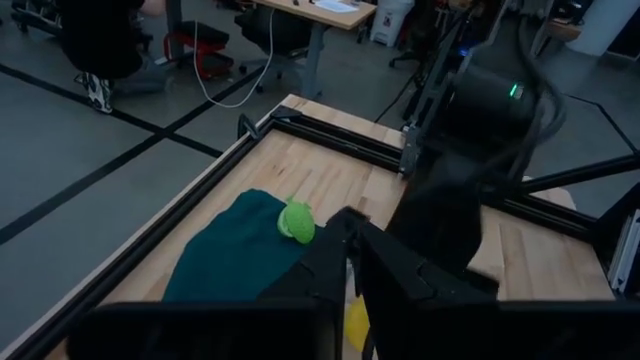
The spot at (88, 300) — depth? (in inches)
15.0 inches

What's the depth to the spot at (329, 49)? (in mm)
3867 millimetres

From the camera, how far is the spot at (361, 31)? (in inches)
179.7 inches

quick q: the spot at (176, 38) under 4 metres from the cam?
yes

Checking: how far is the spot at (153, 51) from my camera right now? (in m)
2.885 metres

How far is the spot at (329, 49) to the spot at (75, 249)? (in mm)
3338 millimetres

